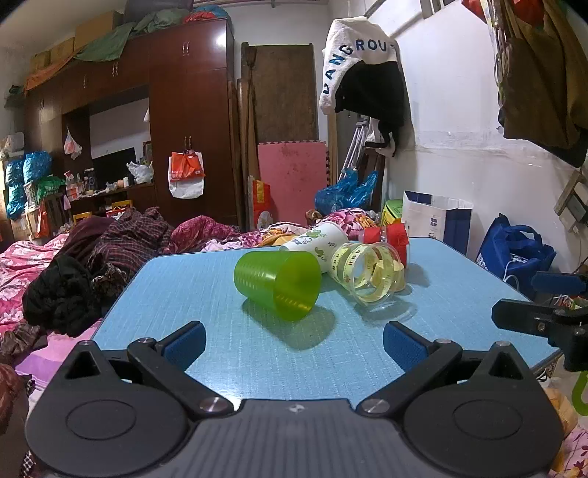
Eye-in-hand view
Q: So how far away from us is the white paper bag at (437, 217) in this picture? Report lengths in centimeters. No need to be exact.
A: Around 75 cm.
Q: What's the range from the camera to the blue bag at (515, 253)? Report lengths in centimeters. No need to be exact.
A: Its depth is about 57 cm.
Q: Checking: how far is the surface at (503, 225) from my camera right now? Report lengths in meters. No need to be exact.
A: Its depth is about 0.61 m.
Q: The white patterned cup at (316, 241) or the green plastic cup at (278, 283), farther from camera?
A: The white patterned cup, I'd say.
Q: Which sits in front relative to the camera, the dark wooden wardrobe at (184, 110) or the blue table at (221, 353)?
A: It looks like the blue table is nearer.
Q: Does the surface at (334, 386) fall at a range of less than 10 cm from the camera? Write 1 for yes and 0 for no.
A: 0
